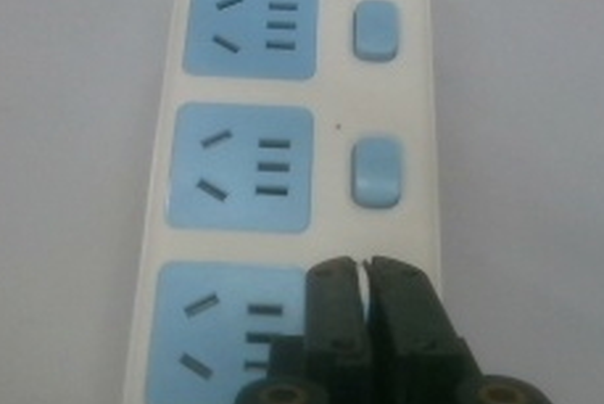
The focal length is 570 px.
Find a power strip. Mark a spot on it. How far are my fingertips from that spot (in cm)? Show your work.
Where the fingertips would meet: at (355, 310), depth ≈ 11.2 cm
Power strip: at (294, 151), depth ≈ 14.2 cm
Forward = object depth - fingertip depth = 14.2 - 11.2 = 3.0 cm
Right of the fingertips ≈ -1.3 cm
Down from the fingertips ≈ -3.7 cm
Distance = sqrt(forward^2 + right^2 + down^2) = sqrt(3.0^2 + (-1.3)^2 + (-3.7)^2) = 4.9 cm
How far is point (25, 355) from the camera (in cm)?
15.3
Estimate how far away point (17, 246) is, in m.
0.162
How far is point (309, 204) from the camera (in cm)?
13.8
